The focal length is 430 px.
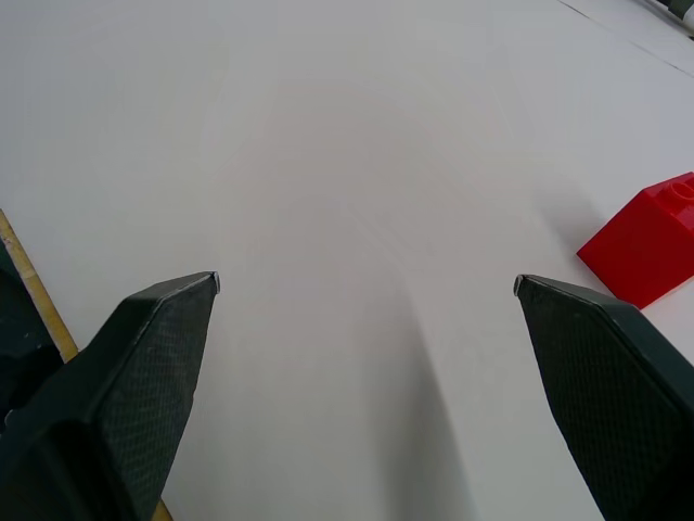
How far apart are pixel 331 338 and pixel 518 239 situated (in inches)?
3.54

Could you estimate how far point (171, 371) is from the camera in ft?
0.24

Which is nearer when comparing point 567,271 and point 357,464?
point 357,464

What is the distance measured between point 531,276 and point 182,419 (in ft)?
0.26

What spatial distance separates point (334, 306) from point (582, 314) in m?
0.08

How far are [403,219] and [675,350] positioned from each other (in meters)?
0.11

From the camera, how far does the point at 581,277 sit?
16.7cm

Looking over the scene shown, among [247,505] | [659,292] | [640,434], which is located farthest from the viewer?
[659,292]

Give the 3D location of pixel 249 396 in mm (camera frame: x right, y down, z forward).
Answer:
(-24, 37, 113)

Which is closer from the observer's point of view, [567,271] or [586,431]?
[586,431]

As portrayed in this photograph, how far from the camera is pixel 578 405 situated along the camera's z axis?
0.07 m

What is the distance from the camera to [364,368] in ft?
0.41

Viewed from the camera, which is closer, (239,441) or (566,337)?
(566,337)

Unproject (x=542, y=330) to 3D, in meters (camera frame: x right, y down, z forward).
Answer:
(0.041, 0.015, 0.088)

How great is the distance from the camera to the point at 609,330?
66 millimetres

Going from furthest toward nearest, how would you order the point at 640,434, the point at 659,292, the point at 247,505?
the point at 659,292 → the point at 247,505 → the point at 640,434

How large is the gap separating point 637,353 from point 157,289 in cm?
8.0

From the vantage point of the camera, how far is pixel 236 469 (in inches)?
3.95

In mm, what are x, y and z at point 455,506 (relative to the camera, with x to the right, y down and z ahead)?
(28, 62, 106)

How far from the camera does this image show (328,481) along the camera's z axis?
0.342 feet

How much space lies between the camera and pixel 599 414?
6.7 centimetres

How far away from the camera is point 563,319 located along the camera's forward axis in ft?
0.26

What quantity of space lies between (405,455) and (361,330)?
3.8 centimetres
